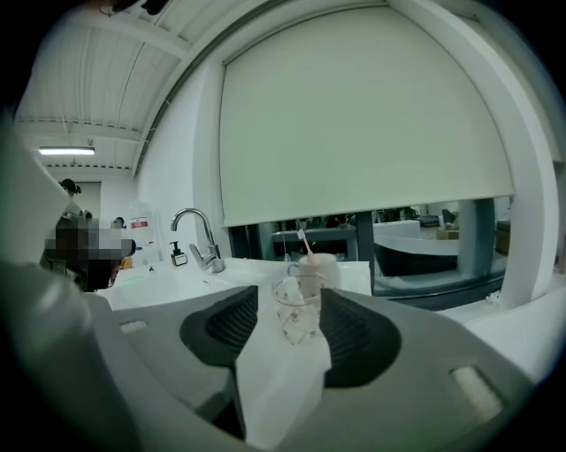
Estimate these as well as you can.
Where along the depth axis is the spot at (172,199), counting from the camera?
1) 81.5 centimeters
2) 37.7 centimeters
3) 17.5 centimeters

1

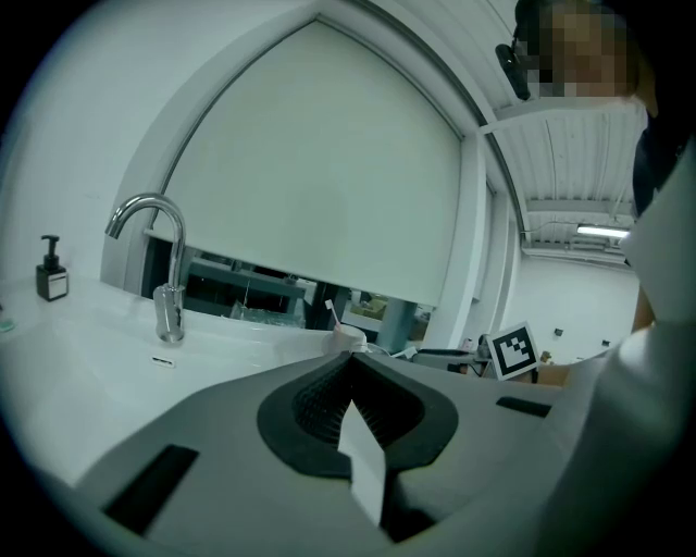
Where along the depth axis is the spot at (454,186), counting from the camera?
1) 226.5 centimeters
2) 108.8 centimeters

2

